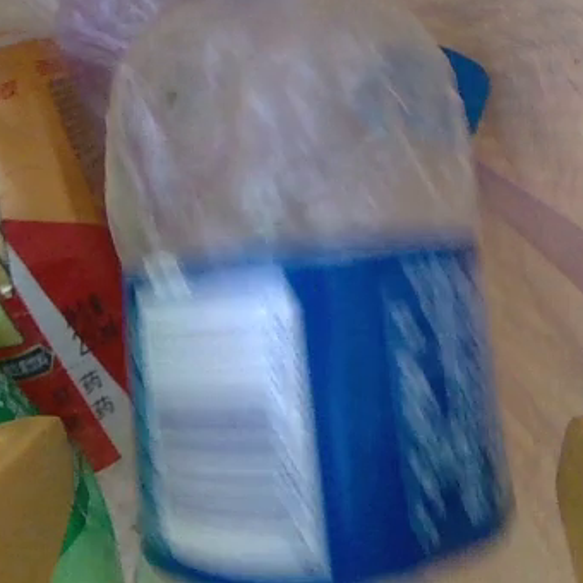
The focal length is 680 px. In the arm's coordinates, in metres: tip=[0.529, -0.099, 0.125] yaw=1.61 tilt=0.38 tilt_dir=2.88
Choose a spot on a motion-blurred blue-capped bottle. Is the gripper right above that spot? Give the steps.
Motion-blurred blue-capped bottle: pixel (297, 312)
Spot straight below the gripper: (314, 448)
Gap right in the image ≈ -0.003 m
Gap up in the image ≈ 0.022 m
Image right, in the arm's axes = (cos(yaw), sin(yaw)) = (cos(1.61), sin(1.61)) = (-0.039, 0.999)
Image up, in the arm's axes = (-sin(yaw), cos(yaw)) = (-0.999, -0.039)
Move = gap right × image right + gap up × image up = -0.003 × (-0.039, 0.999) + 0.022 × (-0.999, -0.039) = (-0.022, -0.004) m
New position = tip + move = (0.529, -0.099) + (-0.022, -0.004) = (0.507, -0.103) m
Length of the move = √((-0.022)² + (-0.004)²) = 0.022 m
Lined up (within 0.02 m)? 0.022 ≥ 0.02, so no
